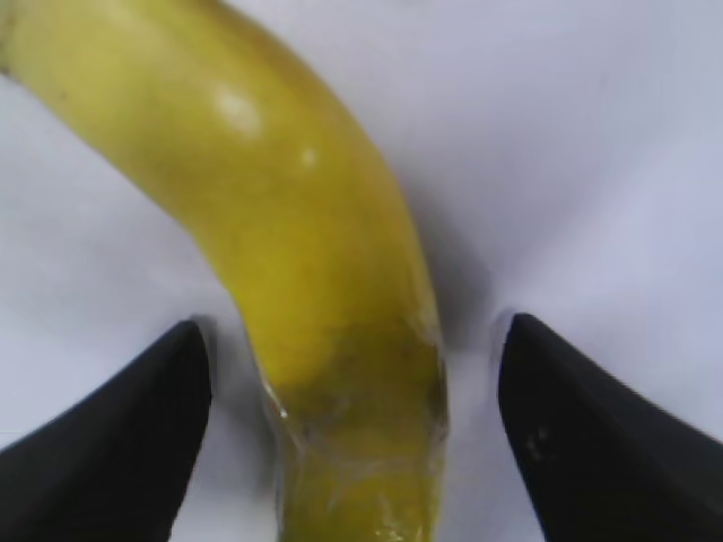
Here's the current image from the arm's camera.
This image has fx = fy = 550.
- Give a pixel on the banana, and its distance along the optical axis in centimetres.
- (306,260), 9.4 cm
